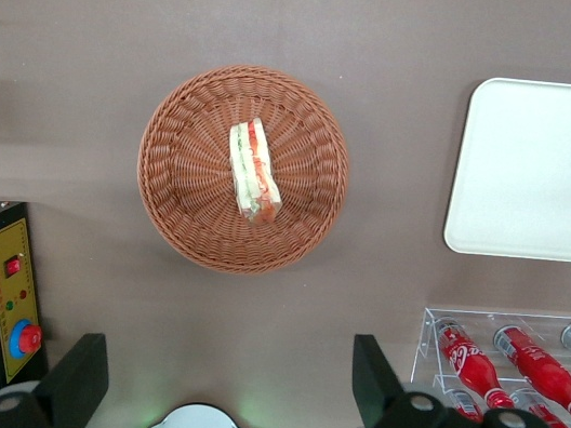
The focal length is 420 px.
Given the spot at (288,62) and the spot at (115,345), the farther one from the lens is the spot at (115,345).
The depth of the basket at (176,202) is 62.4 centimetres.
Between the spot at (76,420) and the spot at (433,358), the lens is nearest to the spot at (76,420).
The distance from the camera to the spot at (486,289) is 70.1 centimetres.
The camera sees the spot at (386,200) at a depth of 65.6 centimetres.
